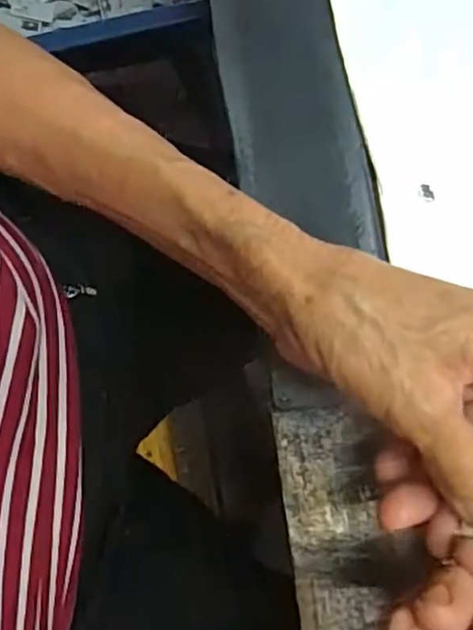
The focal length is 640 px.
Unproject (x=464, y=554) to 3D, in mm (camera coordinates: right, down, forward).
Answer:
(75, 75, 223)

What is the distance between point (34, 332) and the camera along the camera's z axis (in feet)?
0.942

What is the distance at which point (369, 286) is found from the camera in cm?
19.5

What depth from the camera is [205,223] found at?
0.213 meters

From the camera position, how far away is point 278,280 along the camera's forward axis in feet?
0.657

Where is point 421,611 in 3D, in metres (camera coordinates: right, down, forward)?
(0.056, 0.085, 0.208)

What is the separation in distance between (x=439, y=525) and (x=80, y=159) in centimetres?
18.2

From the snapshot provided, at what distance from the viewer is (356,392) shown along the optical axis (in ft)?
0.647

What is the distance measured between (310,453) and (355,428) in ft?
0.072

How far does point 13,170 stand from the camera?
0.854ft

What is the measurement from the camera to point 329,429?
28.6 centimetres

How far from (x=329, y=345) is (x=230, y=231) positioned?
0.048 meters

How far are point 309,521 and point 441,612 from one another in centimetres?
8.6

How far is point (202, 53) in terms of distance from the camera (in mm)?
407

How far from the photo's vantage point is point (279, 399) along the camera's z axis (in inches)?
10.86

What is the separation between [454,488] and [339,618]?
0.108 m

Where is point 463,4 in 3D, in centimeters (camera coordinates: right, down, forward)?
(11.2, -15.2, 28.3)
